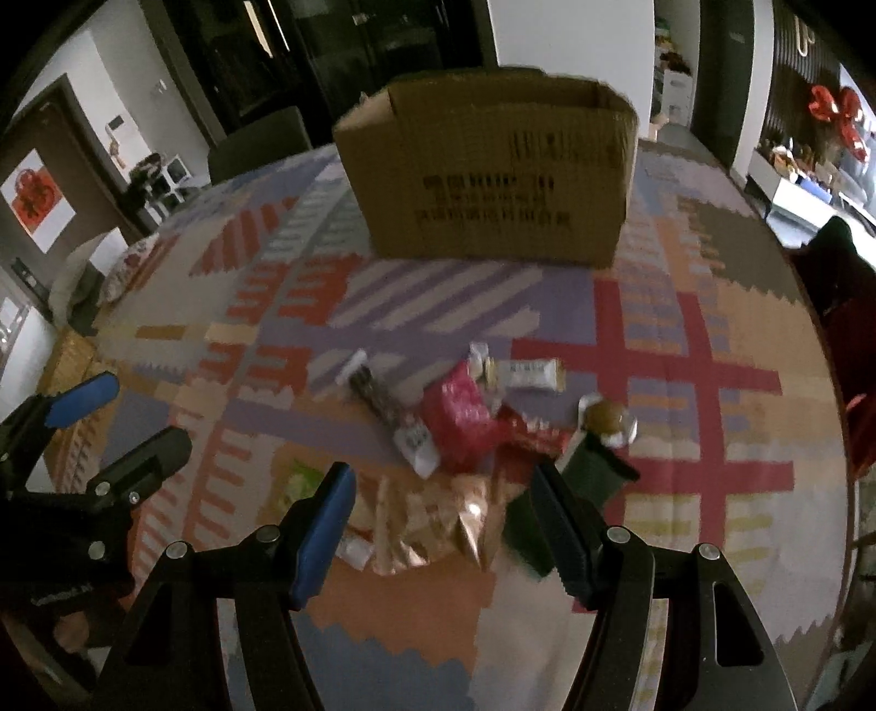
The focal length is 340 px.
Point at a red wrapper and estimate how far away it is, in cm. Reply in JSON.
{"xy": [457, 418], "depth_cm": 19.7}
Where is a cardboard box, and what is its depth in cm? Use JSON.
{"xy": [506, 164], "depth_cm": 21.0}
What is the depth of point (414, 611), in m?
0.178
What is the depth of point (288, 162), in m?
0.590
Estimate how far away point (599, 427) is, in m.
0.207
